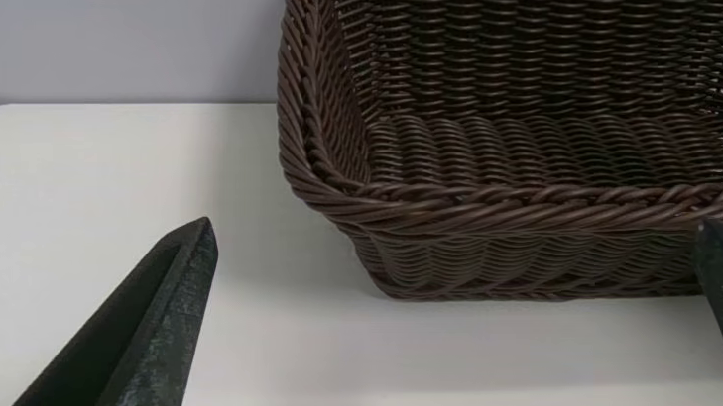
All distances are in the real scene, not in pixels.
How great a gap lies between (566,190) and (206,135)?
247 mm

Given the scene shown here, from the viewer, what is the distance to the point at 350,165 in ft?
0.994

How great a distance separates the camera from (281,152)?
235 mm

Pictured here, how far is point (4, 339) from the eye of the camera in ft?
0.979

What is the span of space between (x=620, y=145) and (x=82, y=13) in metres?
0.320

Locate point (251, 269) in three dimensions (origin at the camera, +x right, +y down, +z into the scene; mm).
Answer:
(-55, 34, 327)

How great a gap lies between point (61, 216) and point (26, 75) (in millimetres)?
112

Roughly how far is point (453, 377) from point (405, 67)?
0.182 metres

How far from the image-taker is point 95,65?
0.406 metres

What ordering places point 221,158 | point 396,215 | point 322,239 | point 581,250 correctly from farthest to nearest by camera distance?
point 221,158 → point 322,239 → point 581,250 → point 396,215

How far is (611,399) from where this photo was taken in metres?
0.271

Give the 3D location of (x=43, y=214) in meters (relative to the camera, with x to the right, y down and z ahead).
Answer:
(-0.172, 0.007, 0.355)

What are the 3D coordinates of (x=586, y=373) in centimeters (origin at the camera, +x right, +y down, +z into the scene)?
(10.2, 7.8, 28.0)

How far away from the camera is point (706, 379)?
0.908 ft

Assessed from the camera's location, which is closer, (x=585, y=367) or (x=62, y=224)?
(x=585, y=367)

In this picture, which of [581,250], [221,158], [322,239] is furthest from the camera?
[221,158]

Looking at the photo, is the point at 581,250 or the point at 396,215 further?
the point at 581,250

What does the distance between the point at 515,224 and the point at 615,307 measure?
123 mm

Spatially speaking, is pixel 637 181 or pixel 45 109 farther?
pixel 45 109

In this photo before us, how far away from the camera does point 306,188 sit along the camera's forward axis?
225 millimetres

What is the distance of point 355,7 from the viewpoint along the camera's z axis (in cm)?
34.5

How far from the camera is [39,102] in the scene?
0.425 meters

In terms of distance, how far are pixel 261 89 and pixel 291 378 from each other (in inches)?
8.07
